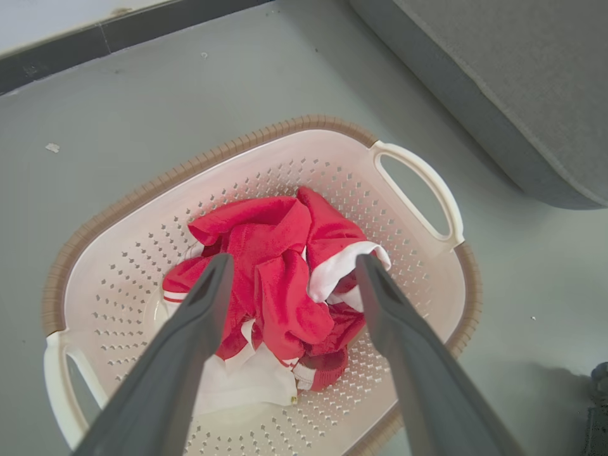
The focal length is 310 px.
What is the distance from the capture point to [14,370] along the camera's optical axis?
29.0 cm

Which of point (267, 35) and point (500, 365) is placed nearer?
point (500, 365)

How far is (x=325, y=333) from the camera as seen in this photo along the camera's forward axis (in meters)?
0.250

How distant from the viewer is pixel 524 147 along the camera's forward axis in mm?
392

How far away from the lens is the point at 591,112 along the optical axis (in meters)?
0.314

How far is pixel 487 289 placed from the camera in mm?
441

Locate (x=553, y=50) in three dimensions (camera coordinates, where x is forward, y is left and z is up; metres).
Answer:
(0.310, -0.264, 0.188)

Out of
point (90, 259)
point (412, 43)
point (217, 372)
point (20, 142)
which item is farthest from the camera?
point (412, 43)

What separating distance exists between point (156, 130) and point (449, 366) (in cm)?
44.3

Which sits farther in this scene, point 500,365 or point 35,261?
point 500,365

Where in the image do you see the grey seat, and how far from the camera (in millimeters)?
(560, 82), 320 millimeters

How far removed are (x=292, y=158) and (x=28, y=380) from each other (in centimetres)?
33.9

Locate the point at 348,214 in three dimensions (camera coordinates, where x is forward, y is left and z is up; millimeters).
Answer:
(341, -49, 15)

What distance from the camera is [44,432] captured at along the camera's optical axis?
280mm

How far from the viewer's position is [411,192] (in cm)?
46.8

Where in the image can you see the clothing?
[268, 278]

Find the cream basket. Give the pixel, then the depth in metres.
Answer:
(118, 253), 0.234 metres

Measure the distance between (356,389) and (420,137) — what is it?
1.328 ft

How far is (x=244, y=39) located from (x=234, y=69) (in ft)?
0.237

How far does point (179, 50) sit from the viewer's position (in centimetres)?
46.2
